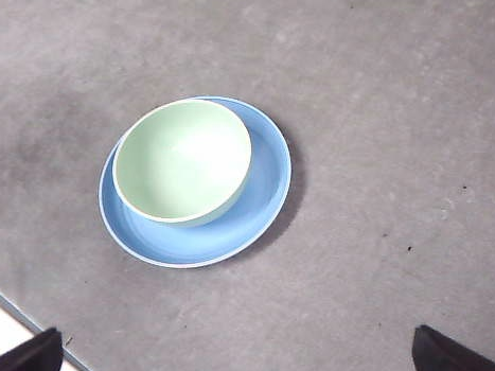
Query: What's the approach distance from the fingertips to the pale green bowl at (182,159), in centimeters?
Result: Roughly 39.5 cm ahead of the tips.
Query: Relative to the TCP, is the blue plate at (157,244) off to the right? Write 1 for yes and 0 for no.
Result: 0
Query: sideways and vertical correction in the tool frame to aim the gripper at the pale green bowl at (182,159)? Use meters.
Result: Shift 0.058 m to the left and 0.044 m down.
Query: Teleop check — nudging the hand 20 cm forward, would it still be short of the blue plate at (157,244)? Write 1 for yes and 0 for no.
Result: 1
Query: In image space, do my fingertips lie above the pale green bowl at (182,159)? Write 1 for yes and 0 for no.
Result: 0.
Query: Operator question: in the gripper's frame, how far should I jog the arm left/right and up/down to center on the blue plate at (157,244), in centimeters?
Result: The alignment correction needed for the blue plate at (157,244) in the tool frame is 8.0 cm to the left and 11.7 cm down.
